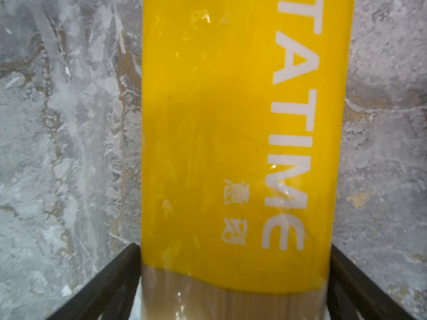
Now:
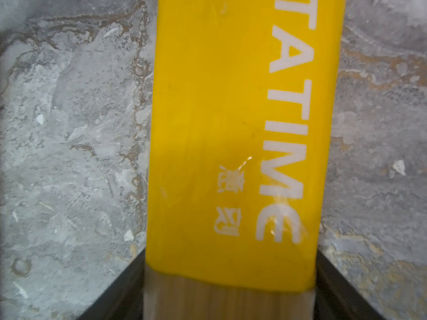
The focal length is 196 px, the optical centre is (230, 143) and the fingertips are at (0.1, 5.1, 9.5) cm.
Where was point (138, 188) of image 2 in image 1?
[68, 243]
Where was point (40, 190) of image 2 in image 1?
out of view
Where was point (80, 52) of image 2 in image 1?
out of view
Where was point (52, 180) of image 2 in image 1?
out of view
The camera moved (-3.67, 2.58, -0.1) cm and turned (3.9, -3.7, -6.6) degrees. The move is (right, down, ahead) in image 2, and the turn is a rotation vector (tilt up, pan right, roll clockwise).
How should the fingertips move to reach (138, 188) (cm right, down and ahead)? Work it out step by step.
Same point in image 1: (68, 243)
Lens distortion: small
Corrected for the turn = (68, 243) rotated by (-3.9, 3.7, 6.6) degrees = (73, 236)
Parallax in x = 73 - 138 = -65 px
Pixels from centre = 73 - 230 = -157 px
Depth = (focal length · move right - pixels from centre · move ahead) / parallax = (196 · (-3.67) - (-157) · (-0.1)) / (-65) = (-719.32 - 15.7) / (-65) = -735.02 / (-65) = 11.3 cm
Right of the camera ≈ -5.3 cm
Down from the camera ≈ 2.4 cm
From the fingertips = (right, down, depth) - fingertips = (-5.3, 2.4, 11.3) - (0.1, 5.1, 9.5) = (-5.4, -2.7, 1.8) cm
Would closing now pinch that exact spot? no
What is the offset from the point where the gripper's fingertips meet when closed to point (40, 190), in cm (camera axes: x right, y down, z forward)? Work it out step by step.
Same point in image 1: out of view, so can't triangulate
Estimated depth ≈ 12.2 cm
Right of the camera ≈ -11.9 cm
Down from the camera ≈ 2.7 cm
From the fingertips = (right, down, depth) - fingertips = (-11.9, 2.7, 12.2) - (0.1, 5.1, 9.5) = (-12.0, -2.4, 2.7) cm
Would closing now pinch that exact spot? no
